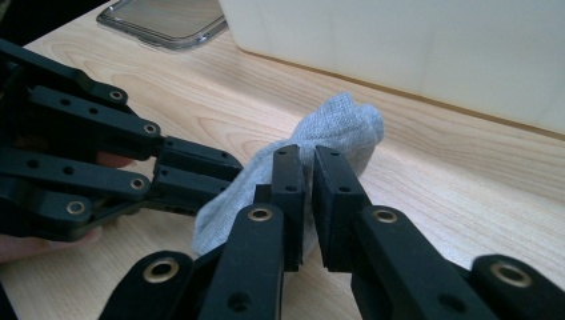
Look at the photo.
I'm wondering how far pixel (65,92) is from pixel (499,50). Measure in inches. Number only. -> 7.7
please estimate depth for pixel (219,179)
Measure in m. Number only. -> 0.130
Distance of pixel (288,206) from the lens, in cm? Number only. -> 7.2
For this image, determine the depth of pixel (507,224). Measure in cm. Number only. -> 12.3
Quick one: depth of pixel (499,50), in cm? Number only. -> 12.9
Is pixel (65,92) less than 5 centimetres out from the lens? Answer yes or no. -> No
